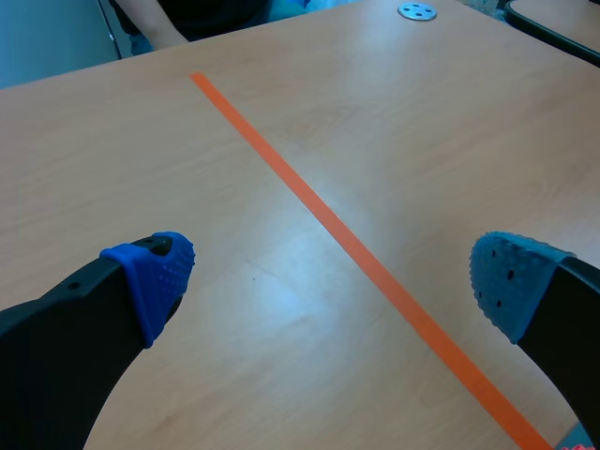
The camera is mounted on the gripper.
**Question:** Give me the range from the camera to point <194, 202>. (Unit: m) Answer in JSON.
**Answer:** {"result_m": 0.39}

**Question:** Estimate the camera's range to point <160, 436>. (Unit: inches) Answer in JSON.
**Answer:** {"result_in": 10}

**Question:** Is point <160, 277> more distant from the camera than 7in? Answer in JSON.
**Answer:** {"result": false}

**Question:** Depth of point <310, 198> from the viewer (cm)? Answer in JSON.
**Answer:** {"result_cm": 40}

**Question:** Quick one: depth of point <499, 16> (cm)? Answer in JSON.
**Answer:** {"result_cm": 77}

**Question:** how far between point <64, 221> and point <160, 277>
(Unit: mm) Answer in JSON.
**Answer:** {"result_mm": 343}

